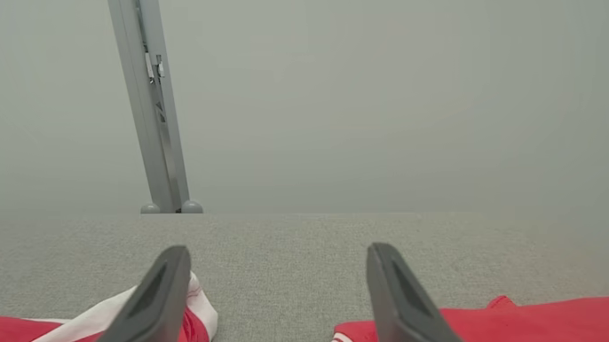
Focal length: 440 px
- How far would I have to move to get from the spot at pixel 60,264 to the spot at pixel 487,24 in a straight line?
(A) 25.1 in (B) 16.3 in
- (A)
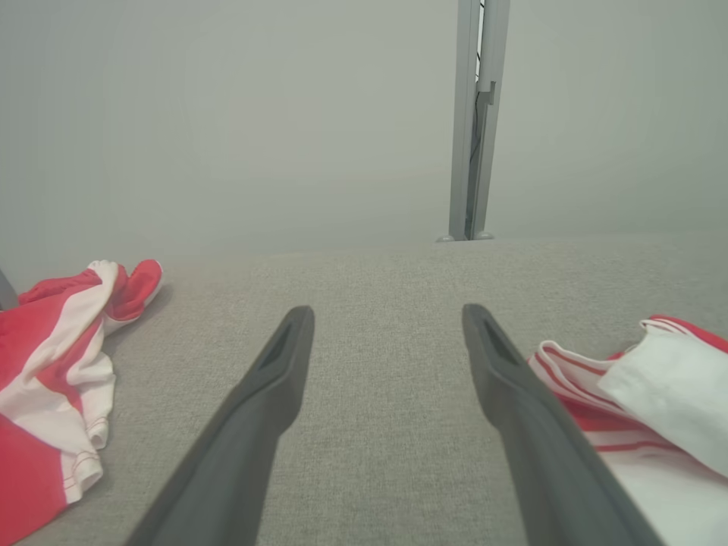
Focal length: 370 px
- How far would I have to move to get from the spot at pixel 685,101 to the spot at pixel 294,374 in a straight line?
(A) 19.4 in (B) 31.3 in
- (B)
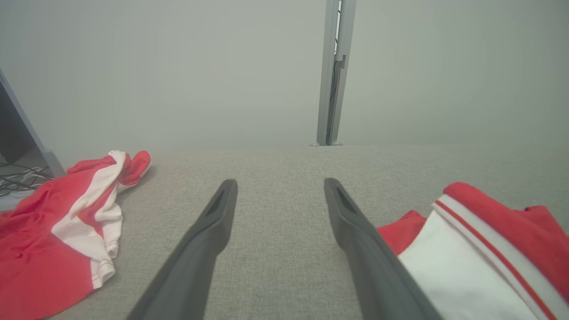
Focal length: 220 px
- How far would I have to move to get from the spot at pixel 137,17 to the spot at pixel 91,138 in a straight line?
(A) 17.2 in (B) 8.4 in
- (A)
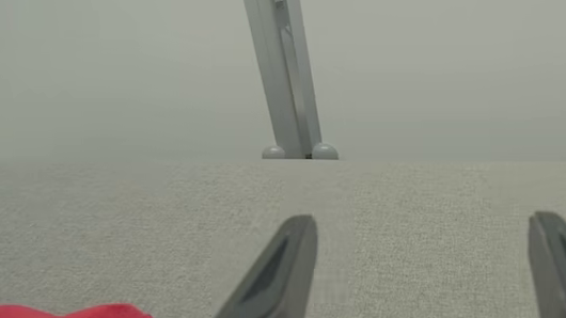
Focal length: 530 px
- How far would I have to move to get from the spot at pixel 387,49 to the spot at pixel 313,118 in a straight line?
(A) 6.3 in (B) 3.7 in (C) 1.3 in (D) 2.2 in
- (A)
